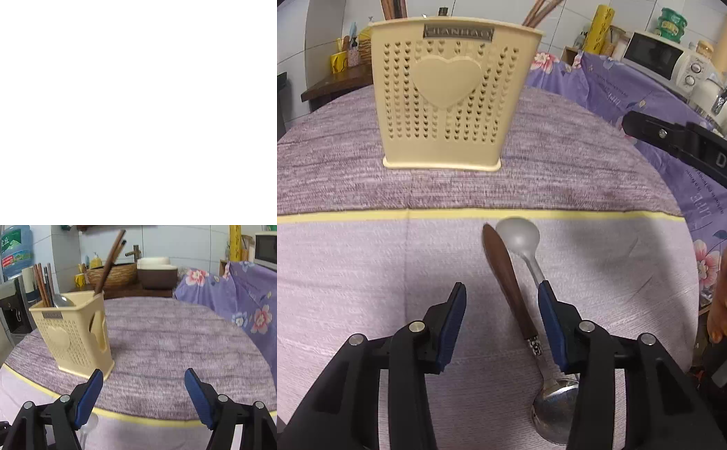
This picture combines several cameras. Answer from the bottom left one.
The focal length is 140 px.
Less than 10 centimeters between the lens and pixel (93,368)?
No
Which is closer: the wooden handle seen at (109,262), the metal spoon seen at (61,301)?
The wooden handle
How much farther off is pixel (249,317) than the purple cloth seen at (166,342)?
About 26.5 centimeters
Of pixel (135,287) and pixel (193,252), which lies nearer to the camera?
Pixel (135,287)
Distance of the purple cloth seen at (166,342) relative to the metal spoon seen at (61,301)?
About 25.5 centimeters
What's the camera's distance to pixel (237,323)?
About 69.4 centimeters
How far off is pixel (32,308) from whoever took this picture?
About 20.2 centimeters
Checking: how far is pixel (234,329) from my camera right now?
About 35.8 centimeters
